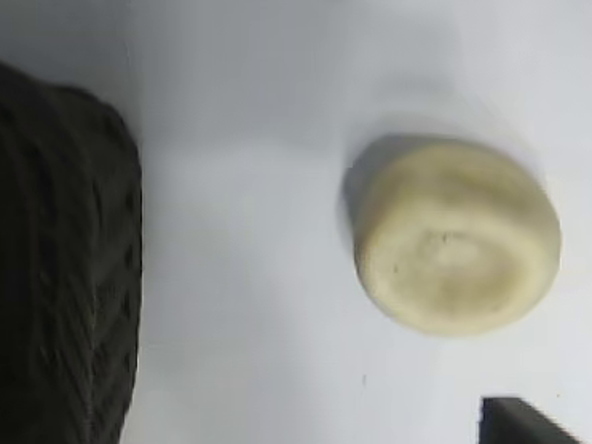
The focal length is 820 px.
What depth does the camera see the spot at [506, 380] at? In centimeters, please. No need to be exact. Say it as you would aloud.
twenty-seven centimetres
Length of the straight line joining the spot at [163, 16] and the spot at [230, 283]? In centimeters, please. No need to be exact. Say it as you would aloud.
nine centimetres
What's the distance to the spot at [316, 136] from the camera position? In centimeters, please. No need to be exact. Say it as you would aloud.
twenty-six centimetres
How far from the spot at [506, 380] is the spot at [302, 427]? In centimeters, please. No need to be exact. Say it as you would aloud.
seven centimetres
